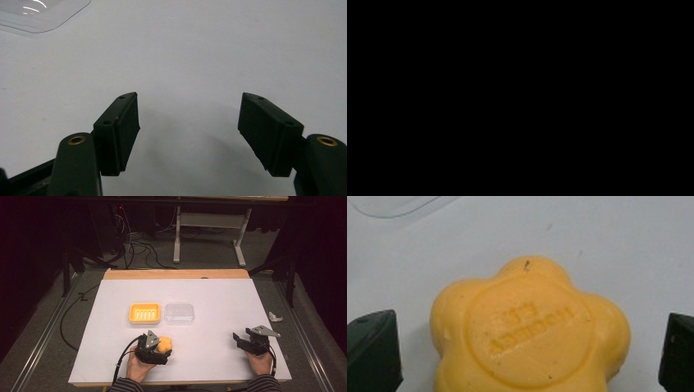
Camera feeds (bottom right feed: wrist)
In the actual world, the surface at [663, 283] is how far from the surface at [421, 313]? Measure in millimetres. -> 144
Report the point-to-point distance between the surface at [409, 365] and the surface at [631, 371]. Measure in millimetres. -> 112
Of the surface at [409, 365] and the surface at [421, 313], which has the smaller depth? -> surface at [409, 365]
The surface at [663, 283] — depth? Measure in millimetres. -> 202
